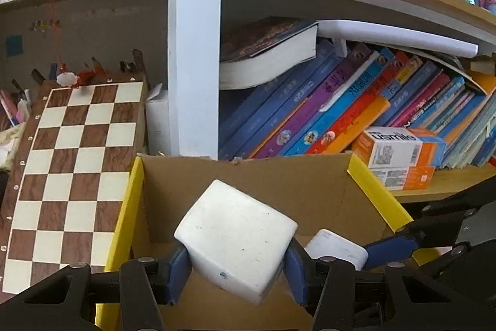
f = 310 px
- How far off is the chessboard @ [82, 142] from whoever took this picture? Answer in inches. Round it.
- 12 in
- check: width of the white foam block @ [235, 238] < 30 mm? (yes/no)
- No
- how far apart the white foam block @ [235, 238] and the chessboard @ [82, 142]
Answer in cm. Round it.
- 24 cm
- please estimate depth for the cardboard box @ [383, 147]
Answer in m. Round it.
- 0.38 m
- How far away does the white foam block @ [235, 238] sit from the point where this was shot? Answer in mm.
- 138 mm
